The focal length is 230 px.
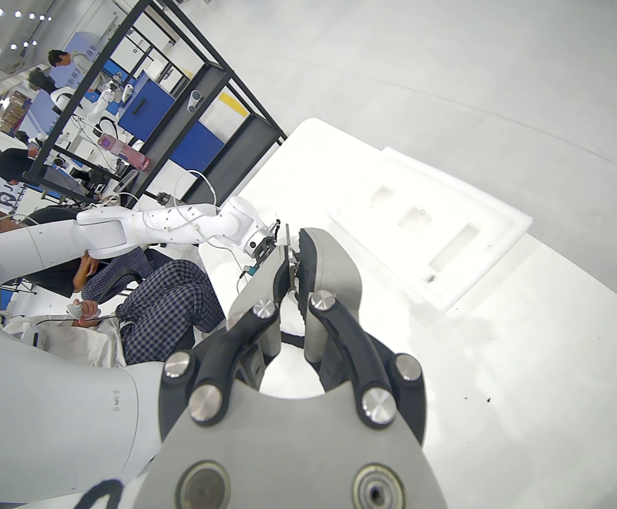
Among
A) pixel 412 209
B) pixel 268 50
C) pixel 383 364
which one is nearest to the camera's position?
pixel 383 364

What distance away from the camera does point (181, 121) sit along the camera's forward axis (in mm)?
1009

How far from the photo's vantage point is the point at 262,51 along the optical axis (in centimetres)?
256.3

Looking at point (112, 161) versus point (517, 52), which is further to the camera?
point (112, 161)

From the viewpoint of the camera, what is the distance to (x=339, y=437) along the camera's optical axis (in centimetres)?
5.2

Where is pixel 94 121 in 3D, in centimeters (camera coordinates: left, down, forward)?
(203.7, -123.8, 213.7)

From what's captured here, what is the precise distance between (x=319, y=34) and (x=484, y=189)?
2.149m

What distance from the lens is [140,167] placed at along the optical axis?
107.8 centimetres

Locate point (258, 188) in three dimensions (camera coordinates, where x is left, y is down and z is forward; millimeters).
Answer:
(140, -189, 759)

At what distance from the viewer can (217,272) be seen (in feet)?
2.391

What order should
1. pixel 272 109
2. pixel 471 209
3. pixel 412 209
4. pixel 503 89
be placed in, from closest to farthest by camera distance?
pixel 471 209
pixel 412 209
pixel 503 89
pixel 272 109

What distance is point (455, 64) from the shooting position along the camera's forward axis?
48.21 inches

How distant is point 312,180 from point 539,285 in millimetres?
526

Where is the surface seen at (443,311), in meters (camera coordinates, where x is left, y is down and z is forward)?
(-0.228, 0.104, 0.356)

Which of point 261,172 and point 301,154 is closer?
point 301,154

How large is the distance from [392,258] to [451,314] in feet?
0.446

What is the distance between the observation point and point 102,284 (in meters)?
1.113

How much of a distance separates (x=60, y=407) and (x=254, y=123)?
4.579 ft

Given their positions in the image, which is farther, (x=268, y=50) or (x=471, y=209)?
(x=268, y=50)

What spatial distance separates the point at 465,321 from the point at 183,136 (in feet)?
3.772

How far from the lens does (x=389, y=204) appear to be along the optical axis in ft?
1.541

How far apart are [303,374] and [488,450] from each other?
1.068 feet

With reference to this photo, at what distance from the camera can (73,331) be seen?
2.872 ft
